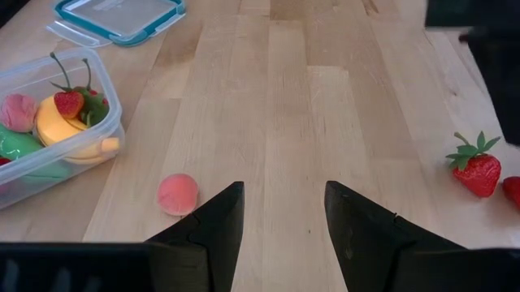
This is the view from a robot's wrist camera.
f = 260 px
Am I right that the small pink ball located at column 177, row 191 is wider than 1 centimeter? Yes.
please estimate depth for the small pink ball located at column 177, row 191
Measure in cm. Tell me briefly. About 20.1 centimeters from the camera.
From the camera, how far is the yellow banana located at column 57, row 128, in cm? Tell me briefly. About 22.4 centimeters.
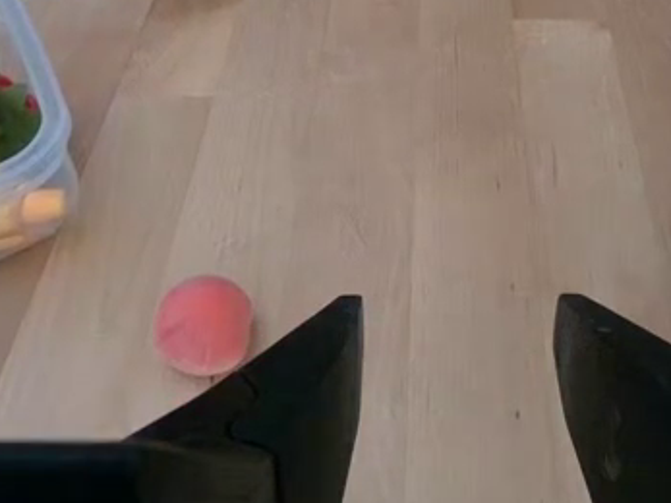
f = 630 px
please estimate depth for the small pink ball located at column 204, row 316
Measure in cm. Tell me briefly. About 20.1 centimeters from the camera.
